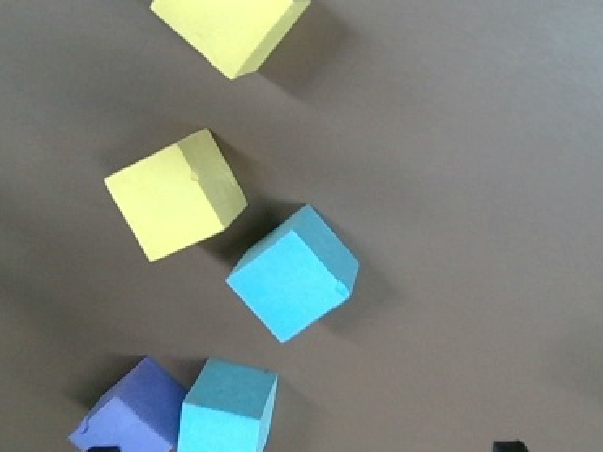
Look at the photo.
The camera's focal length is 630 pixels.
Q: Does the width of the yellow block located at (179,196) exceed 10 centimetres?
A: No.
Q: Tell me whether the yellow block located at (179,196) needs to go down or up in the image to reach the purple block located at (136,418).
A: Down.
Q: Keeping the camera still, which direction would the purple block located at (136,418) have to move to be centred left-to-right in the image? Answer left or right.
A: Right.
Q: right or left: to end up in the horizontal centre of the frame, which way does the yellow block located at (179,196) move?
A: Right.
